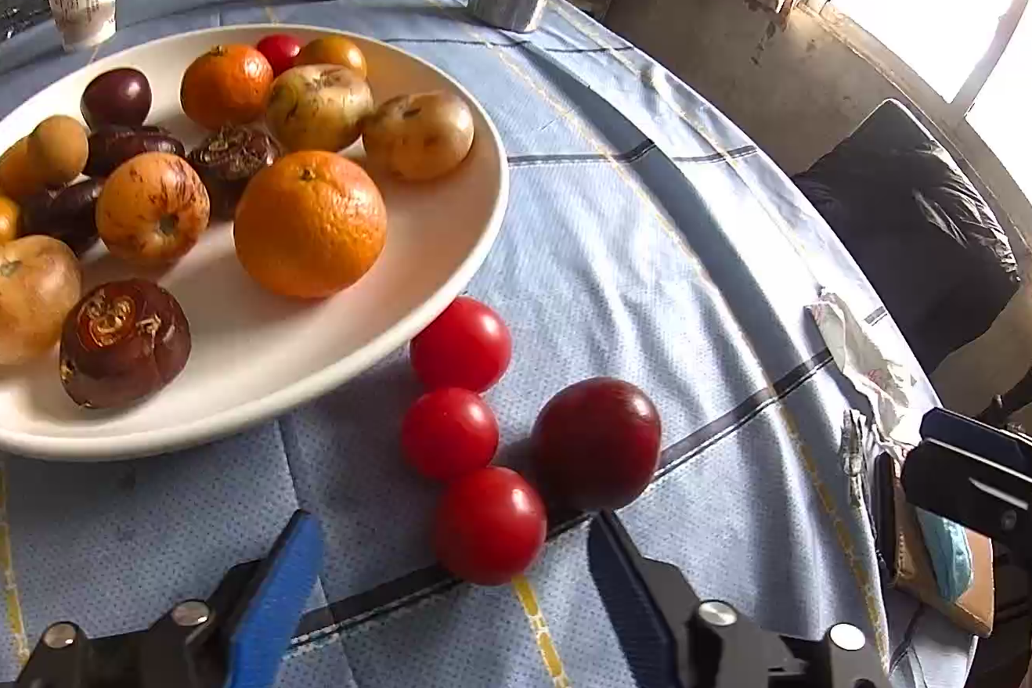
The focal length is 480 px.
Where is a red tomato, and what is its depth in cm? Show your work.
Position in the image: (489, 533)
Edge pixels: (463, 578), (516, 473)
Apparent size = √((516 − 463)² + (578 − 473)²) = 118 px
Actual size ≈ 3.0 cm
Distance = focal length × actual size / apparent size = 480 × 3.0 / 118 = 12.2 cm
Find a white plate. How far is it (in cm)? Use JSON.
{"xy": [267, 353], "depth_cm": 13.5}
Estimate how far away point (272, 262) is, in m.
0.12
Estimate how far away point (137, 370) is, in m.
0.11
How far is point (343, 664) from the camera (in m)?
0.11
